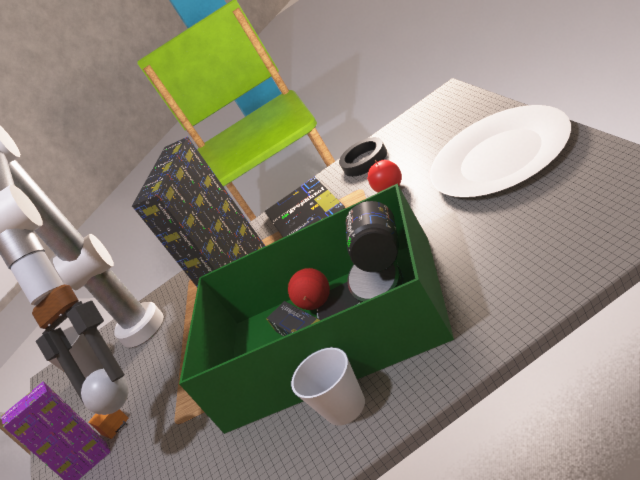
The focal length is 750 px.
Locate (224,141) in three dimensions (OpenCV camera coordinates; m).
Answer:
(-0.354, -0.365, 2.786)

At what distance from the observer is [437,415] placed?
0.963 metres

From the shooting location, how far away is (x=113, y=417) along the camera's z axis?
1.283 meters

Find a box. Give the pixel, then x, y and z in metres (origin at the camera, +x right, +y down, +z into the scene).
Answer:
(55, 433), at (-0.422, 0.309, 1.199)

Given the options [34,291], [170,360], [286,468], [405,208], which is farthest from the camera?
[170,360]

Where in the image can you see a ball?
(104, 393)

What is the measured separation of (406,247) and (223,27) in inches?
66.89

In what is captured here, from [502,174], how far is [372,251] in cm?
32.1

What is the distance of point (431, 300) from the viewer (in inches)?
39.87

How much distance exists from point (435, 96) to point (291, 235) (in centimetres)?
59.6

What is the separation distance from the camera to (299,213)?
1.523m

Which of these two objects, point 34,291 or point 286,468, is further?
point 34,291

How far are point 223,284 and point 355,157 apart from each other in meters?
0.476

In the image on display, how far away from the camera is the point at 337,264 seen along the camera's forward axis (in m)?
1.287

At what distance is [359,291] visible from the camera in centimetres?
116.8

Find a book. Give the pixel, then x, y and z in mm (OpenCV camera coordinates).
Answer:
[303, 207], at (-34, -66, 1534)

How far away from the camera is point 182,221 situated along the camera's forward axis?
1276 millimetres

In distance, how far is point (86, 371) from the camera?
144.6 cm

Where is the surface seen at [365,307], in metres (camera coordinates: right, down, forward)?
(0.061, 0.091, 1.014)

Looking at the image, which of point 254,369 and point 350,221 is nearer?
point 254,369
